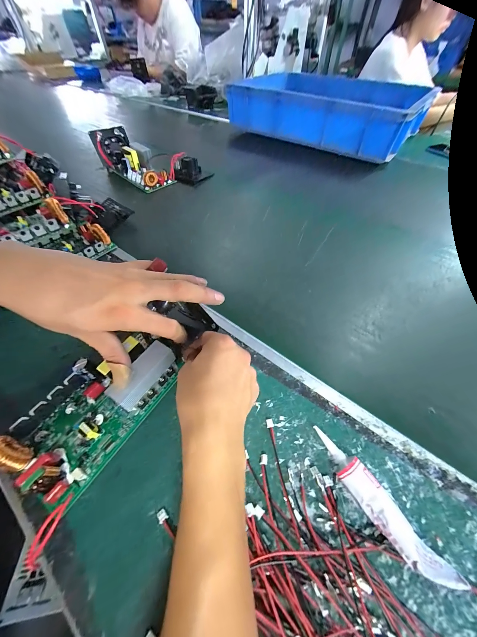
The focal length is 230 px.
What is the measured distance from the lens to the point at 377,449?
0.238m

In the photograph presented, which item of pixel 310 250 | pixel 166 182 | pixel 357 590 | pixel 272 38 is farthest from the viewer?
pixel 272 38

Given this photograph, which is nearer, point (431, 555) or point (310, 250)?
point (431, 555)

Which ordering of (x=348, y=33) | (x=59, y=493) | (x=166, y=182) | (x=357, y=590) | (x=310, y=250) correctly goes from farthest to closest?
1. (x=348, y=33)
2. (x=310, y=250)
3. (x=166, y=182)
4. (x=59, y=493)
5. (x=357, y=590)

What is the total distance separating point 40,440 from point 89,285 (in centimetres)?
18.9

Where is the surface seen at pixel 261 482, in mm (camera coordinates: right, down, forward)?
(22, 157, 222)

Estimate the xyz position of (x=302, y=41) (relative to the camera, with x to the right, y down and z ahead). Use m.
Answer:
(0.315, -1.365, 1.147)

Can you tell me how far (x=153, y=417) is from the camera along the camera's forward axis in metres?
0.260

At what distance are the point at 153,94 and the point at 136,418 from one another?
5.547 feet

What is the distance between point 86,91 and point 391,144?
6.218 ft

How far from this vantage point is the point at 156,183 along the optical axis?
1.975 ft

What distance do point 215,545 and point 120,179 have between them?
799mm

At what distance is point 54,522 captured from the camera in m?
0.203

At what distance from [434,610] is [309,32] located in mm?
1902

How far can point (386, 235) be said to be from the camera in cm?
76.9

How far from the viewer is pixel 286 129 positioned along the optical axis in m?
0.826

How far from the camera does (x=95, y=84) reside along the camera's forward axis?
151.0 centimetres

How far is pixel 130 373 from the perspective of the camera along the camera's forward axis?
0.735 feet

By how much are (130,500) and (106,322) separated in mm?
168

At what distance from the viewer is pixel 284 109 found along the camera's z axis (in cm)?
74.4

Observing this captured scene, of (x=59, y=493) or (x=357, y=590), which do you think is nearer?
(x=357, y=590)

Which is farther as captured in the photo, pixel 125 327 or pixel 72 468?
pixel 72 468

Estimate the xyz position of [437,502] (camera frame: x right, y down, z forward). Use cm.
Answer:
(18.2, 16.8, 21.2)
